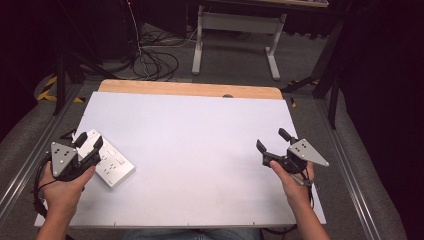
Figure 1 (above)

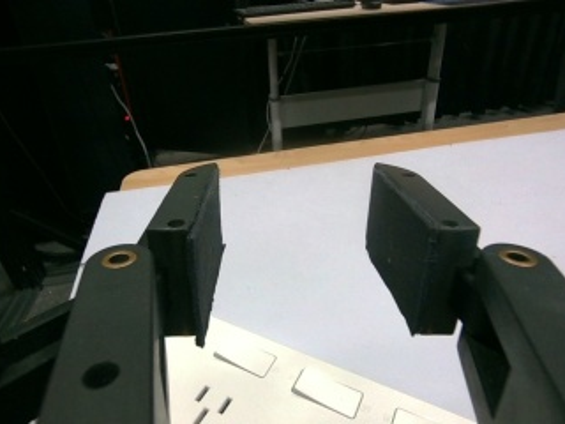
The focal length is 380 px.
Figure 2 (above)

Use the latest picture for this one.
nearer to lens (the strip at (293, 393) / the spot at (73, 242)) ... The strip at (293, 393)
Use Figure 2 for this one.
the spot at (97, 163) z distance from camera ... 138 centimetres
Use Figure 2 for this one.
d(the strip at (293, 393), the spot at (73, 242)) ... 126 centimetres
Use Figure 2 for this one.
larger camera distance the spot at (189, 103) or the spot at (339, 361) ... The spot at (189, 103)
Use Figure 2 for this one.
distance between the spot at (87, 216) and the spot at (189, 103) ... 93 centimetres
